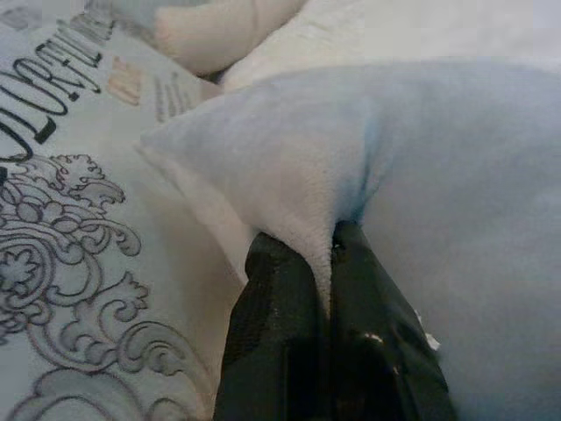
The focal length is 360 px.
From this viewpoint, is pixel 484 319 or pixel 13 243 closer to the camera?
pixel 484 319

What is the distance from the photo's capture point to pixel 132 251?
23.9cm

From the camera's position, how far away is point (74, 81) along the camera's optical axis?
0.384 m

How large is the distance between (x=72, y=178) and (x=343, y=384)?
0.847ft

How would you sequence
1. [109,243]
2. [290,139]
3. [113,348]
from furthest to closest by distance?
[109,243], [113,348], [290,139]

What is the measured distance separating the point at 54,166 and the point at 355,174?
0.245 m

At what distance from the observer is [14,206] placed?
202 millimetres

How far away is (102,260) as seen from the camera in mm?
215

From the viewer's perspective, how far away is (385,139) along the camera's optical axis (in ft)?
0.373

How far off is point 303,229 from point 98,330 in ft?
0.507

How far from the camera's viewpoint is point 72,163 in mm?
269

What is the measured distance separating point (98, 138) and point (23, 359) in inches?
8.92

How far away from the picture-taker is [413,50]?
0.518 meters

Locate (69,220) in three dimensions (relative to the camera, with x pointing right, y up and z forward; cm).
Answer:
(-13.4, -0.5, 22.2)

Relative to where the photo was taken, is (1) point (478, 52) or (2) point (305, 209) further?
(1) point (478, 52)

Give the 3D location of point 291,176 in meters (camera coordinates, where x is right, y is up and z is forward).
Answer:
(0.002, 0.008, 0.086)

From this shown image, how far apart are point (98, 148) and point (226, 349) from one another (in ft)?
0.989

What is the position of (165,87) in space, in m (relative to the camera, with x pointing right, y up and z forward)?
(-0.196, 0.208, 0.590)

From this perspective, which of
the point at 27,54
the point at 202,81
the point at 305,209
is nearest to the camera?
the point at 305,209

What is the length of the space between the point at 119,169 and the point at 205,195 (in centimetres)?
19.2

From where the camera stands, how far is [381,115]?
0.393ft

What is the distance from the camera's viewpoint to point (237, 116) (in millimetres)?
149

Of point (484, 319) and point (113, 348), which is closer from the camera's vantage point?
point (484, 319)
